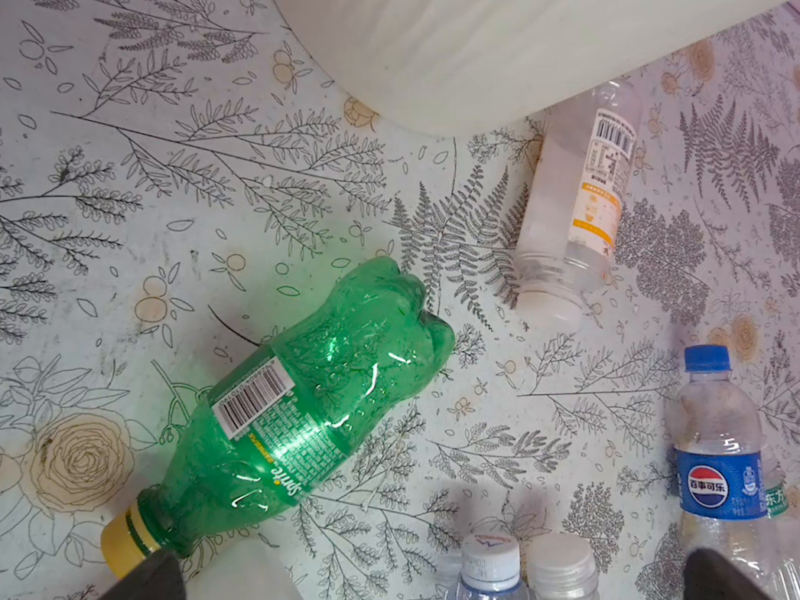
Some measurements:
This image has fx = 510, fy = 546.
From this photo, how wide is the green bottle seen at <288, 415>? (Unit: cm) approximately 5.7 centimeters
What's the 3D distance the white-labelled bottle seen at <584, 169> to the green bottle seen at <288, 415>? (Unit: cm) approximately 21.4 centimeters
